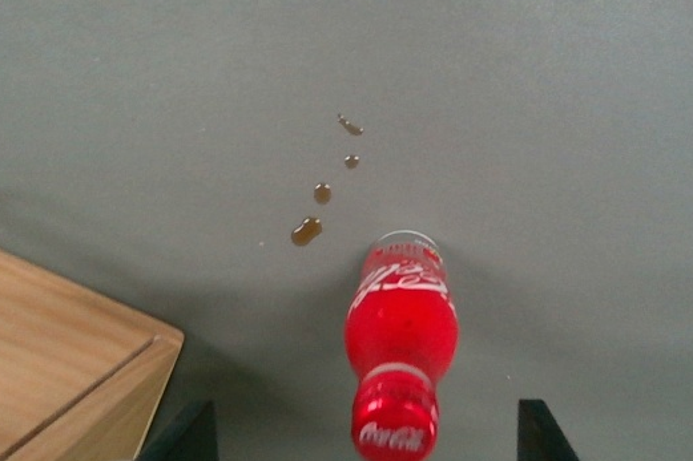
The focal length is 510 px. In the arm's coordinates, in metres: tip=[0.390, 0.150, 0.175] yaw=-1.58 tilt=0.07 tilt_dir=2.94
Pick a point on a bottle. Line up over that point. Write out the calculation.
Bottle: pixel (402, 339)
Spot straight below the gripper: (363, 396)
Error right in the picture ≈ 0.012 m
Error up in the picture ≈ 0.005 m
Picture right, in the arm's axes = (cos(yaw), sin(yaw)) = (cos(-1.58), sin(-1.58)) = (-0.009, -1.000)
Picture up, in the arm's axes = (-sin(yaw), cos(yaw)) = (1.000, -0.009)
Move = error right × picture right + error up × picture up = 0.012 × (-0.009, -1.000) + 0.005 × (1.000, -0.009) = (0.005, -0.012) m
Goal = tip + move = (0.390, 0.150) + (0.005, -0.012) = (0.395, 0.138) m
Distance to move = √(0.005² + (-0.012)²) = 0.013 m
Already lined up (within 0.02 m)? 0.013 < 0.02, so yes
